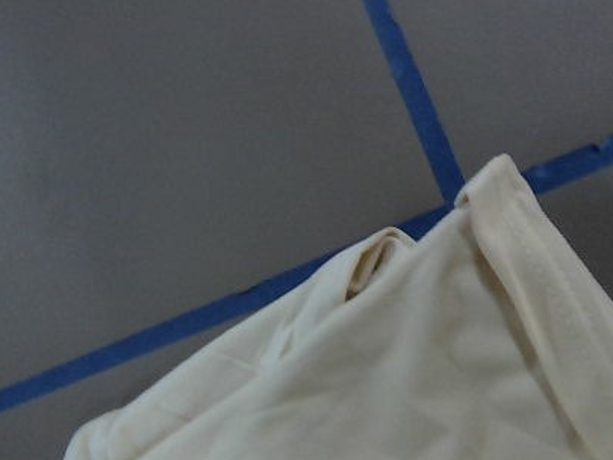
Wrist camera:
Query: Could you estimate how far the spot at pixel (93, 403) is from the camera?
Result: Close to 31.6 cm.
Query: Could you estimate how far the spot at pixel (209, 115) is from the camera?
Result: Close to 30.5 cm.
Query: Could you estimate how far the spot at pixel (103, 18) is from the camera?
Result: Close to 33.1 cm.
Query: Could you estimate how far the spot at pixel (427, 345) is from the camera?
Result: Close to 25.1 cm.
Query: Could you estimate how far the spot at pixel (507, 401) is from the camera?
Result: Close to 24.1 cm.
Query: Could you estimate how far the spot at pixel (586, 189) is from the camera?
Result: Close to 24.2 cm.
